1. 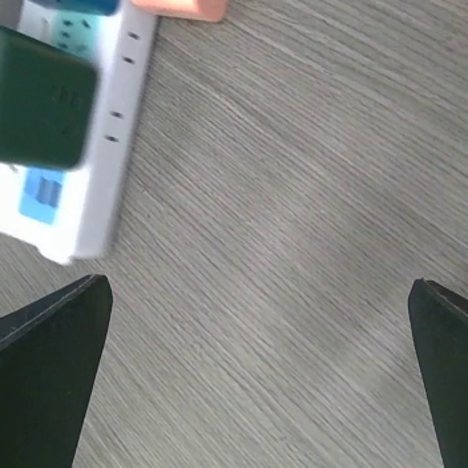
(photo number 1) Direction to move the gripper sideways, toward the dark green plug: left.
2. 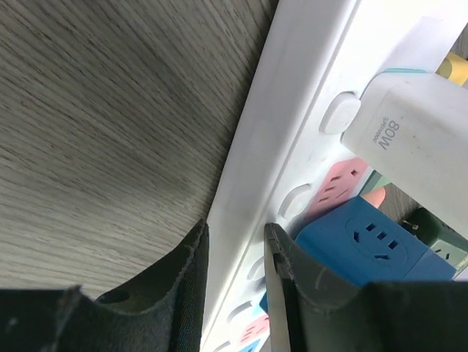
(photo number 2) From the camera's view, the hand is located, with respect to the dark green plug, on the left.
